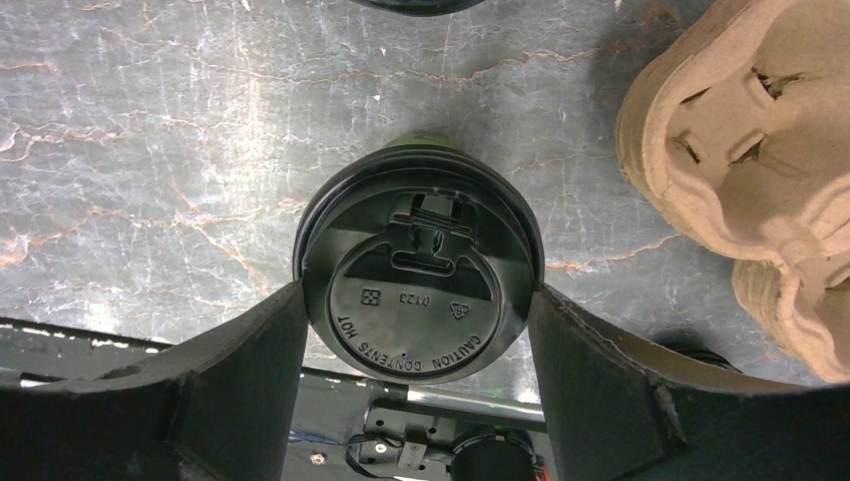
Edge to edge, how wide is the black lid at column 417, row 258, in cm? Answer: About 8.0 cm, judging by the image.
